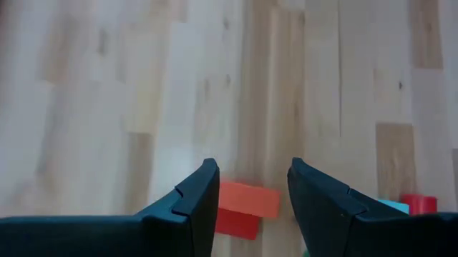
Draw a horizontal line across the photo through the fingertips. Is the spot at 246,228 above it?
no

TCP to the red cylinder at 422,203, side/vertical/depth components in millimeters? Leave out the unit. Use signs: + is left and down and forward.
-188, 97, 102

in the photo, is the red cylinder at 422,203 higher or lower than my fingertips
lower

